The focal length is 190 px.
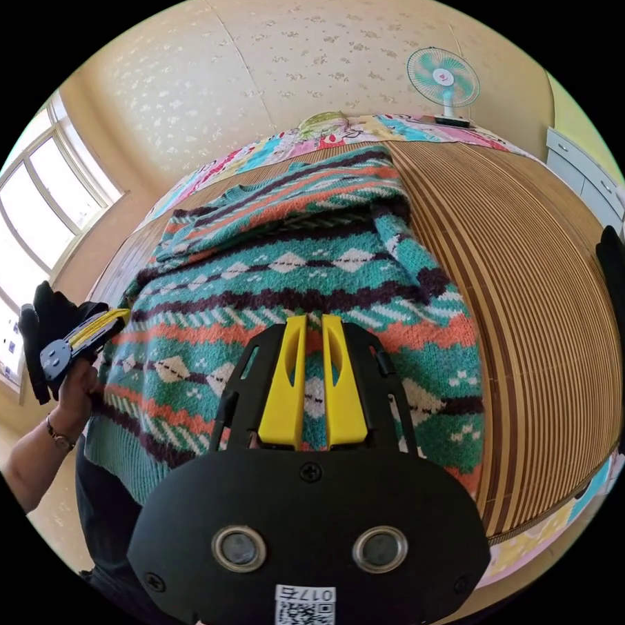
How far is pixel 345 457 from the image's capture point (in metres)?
0.045

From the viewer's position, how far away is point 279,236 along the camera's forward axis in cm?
19.6

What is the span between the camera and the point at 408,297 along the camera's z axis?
12.8cm

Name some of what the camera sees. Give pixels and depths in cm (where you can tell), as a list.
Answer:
- sweater [303, 261]: 17.1 cm
- mat [531, 275]

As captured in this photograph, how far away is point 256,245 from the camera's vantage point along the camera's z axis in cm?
20.2

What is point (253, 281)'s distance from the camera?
0.576 ft

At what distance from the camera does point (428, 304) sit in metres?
0.120

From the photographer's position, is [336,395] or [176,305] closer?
[336,395]

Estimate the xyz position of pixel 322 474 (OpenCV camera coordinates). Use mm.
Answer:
(3, 44, 41)

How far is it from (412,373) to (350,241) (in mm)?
123

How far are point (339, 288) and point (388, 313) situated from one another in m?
0.044

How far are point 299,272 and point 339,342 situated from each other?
8.7cm

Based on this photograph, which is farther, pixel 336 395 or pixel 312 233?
pixel 312 233

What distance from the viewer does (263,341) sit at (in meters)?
0.098

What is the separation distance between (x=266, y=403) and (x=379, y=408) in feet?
0.143

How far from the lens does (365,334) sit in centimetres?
10.3

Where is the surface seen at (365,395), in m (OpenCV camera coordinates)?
(0.021, 0.033, 0.071)
